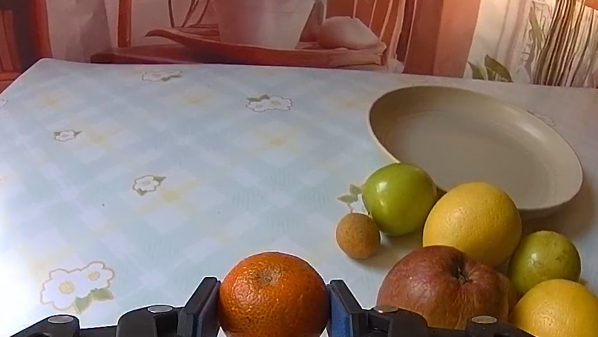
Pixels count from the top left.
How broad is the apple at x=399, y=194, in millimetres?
45 millimetres
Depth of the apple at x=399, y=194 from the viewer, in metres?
0.267 metres
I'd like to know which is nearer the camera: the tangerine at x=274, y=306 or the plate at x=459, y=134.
the tangerine
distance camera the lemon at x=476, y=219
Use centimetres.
23.4 centimetres
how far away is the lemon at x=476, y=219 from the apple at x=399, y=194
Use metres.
0.051 metres
